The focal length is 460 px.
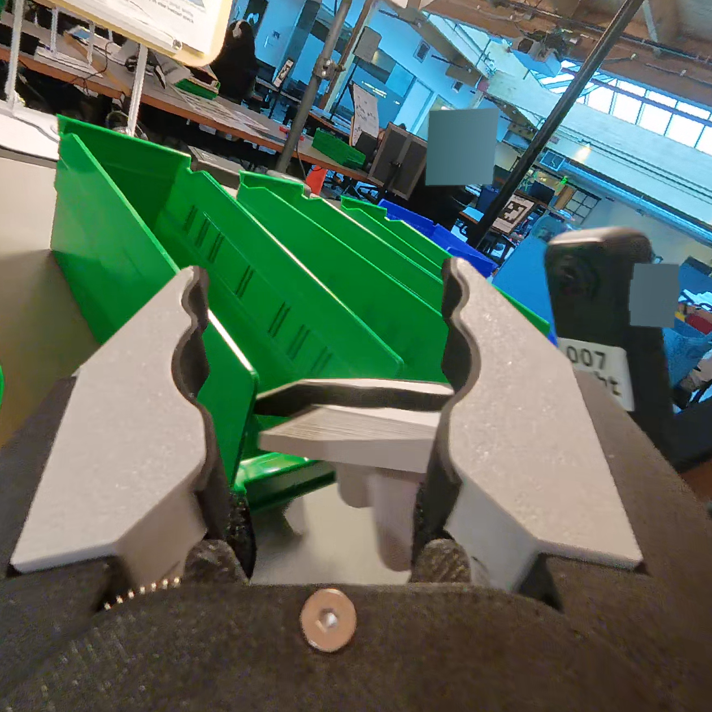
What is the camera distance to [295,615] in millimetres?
54

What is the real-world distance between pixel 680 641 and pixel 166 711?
0.185 ft

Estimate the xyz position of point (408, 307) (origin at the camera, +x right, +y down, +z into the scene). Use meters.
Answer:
(0.037, -0.040, 0.341)

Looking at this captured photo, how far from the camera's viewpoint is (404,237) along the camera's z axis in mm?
630

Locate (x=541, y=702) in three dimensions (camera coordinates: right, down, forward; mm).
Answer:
(18, 33, 49)

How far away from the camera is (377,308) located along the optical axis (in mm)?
358

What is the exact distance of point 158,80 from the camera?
1887 mm

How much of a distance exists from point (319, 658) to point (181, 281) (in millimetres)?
93

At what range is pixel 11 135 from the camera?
1.494ft

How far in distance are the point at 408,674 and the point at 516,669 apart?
11 millimetres

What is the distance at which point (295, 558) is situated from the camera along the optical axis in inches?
9.73

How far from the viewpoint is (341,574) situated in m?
0.25

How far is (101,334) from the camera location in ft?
0.93

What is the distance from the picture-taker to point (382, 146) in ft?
6.91

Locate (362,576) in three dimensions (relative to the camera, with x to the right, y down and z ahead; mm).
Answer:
(1, 116, 262)
